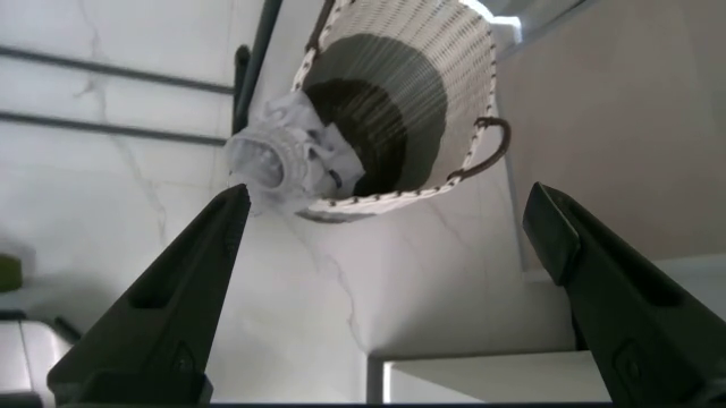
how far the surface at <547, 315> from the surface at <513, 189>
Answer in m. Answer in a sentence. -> The surface at <513, 189> lies at a distance from the surface at <547, 315> of about 0.439 metres.
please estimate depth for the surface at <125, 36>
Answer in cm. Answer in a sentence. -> From where the picture was taken, the surface at <125, 36> is about 87.3 centimetres away.
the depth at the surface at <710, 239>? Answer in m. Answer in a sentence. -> From the lens, the surface at <710, 239> is about 0.816 metres away.
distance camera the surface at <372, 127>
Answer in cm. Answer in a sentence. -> From the viewpoint of this photo, the surface at <372, 127> is 101.0 centimetres away.
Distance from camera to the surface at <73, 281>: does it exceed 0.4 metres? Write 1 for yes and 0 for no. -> 1
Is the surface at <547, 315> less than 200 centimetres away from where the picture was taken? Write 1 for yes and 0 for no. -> 1
